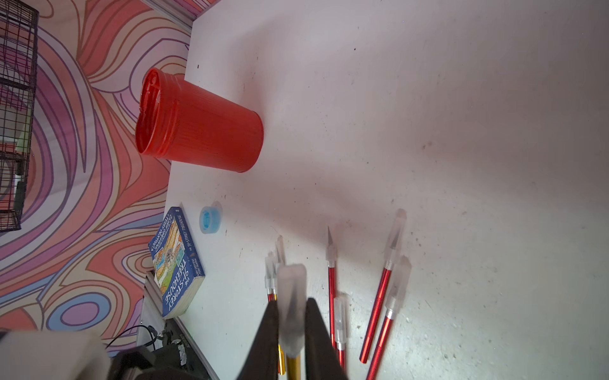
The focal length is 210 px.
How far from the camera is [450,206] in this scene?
185mm

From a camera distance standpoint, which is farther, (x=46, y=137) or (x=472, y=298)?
(x=46, y=137)

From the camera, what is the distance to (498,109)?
0.560 feet

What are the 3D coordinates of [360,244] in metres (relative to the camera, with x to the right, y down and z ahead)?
(0.073, 0.057, 0.233)

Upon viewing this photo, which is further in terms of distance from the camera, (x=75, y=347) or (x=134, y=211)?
(x=134, y=211)

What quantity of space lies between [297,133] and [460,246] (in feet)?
0.73

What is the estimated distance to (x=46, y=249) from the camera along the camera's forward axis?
0.50 m

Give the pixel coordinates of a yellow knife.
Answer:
(293, 365)

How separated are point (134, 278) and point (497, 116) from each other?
85.4 cm

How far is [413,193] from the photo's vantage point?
0.20 meters

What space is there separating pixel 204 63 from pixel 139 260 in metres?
0.56

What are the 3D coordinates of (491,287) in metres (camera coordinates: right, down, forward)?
(0.153, 0.070, 0.164)

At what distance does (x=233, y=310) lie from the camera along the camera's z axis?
368 mm

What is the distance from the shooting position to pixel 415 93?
0.693ft

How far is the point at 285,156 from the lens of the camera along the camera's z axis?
0.32 meters

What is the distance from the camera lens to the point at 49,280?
0.51 m

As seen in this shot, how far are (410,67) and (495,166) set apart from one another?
117mm
